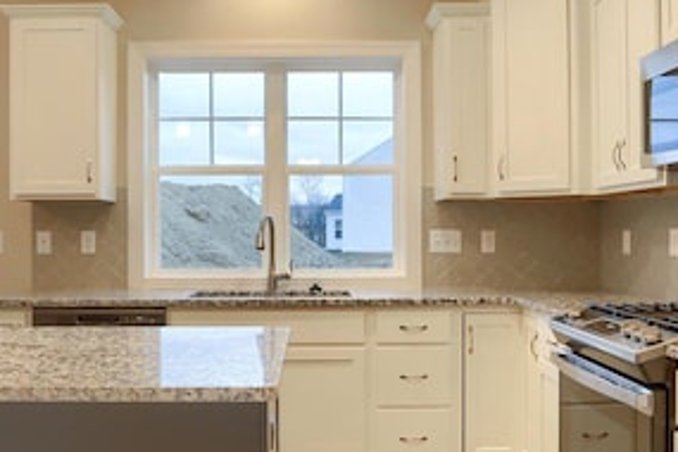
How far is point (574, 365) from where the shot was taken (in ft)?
8.24

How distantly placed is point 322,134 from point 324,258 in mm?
656

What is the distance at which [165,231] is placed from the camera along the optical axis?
4191mm

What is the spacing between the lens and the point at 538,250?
4.10 metres

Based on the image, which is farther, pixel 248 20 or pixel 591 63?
pixel 248 20

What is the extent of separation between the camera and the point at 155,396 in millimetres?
1479

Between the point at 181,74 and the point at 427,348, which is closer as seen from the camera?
the point at 427,348

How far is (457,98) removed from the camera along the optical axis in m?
3.81

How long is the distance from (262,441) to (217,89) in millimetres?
2827

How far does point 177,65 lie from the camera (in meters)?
4.20

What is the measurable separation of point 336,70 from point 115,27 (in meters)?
1.14

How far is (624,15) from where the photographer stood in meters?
3.08

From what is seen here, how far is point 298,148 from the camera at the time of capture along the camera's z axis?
167 inches

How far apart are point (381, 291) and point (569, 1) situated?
5.23 feet

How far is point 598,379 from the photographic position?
7.55ft

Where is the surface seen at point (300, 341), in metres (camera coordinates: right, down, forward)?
(-0.17, 0.51, 3.46)

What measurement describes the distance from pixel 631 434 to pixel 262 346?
104cm

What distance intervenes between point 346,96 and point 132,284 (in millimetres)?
1491

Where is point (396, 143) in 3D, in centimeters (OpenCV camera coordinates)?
(30, -43, 424)

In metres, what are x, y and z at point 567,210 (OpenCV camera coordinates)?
(1.17, -0.08, 4.12)
